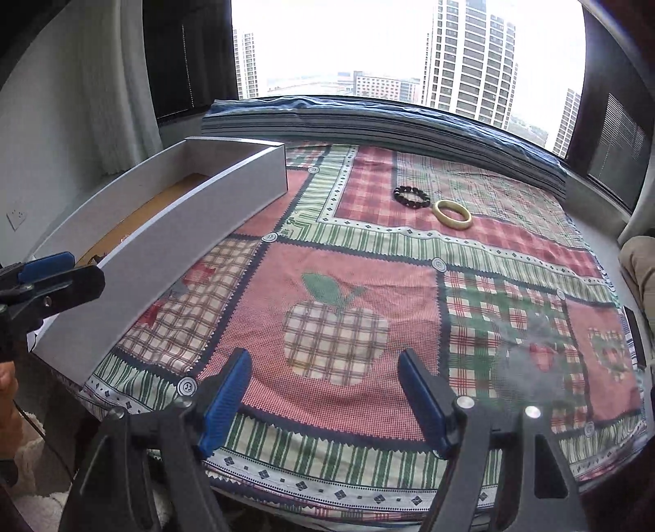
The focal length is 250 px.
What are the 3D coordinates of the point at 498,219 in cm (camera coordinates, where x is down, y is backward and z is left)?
(-12.6, -39.9, -34.6)

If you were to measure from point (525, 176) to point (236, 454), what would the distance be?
87.9cm

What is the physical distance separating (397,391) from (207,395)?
0.188 meters

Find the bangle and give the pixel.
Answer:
(452, 215)

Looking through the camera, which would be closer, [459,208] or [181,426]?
[181,426]

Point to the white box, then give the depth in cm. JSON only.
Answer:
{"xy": [163, 246], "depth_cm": 26.9}

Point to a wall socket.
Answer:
[16,219]

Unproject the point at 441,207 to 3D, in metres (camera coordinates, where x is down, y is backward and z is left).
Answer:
(-0.141, -0.421, -0.222)

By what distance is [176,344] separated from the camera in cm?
24.2

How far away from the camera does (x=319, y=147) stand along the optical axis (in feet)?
1.959

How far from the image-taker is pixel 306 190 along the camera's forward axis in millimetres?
458

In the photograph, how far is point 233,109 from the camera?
63.7cm

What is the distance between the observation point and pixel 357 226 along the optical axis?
14.95 inches

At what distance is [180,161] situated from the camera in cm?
49.1

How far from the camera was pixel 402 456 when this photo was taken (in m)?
0.172

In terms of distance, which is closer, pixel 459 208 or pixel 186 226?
pixel 186 226

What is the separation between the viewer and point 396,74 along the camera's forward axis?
22.71 inches

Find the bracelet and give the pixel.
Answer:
(412, 197)

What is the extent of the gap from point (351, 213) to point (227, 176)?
0.675 ft

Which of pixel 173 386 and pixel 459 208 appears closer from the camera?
pixel 173 386

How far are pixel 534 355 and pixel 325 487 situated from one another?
27.9 centimetres
